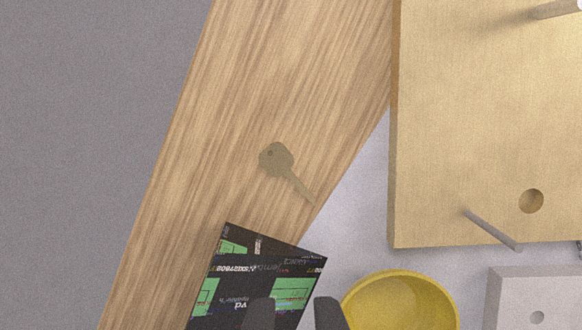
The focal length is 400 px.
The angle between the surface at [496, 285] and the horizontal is 90°.
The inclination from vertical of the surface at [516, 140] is 90°.
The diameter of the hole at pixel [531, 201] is 1.9 centimetres.
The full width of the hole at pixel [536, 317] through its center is 1.2 centimetres.
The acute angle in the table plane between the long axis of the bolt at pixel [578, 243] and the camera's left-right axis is 67°.
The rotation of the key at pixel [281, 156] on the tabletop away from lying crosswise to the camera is 50°.
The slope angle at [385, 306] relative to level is 0°.
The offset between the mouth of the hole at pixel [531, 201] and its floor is 0.9 centimetres.
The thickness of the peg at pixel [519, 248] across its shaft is 0.5 centimetres.
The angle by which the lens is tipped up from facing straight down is 13°.
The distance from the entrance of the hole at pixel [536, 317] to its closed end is 0.4 centimetres.
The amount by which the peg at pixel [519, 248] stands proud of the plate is 6.1 centimetres.
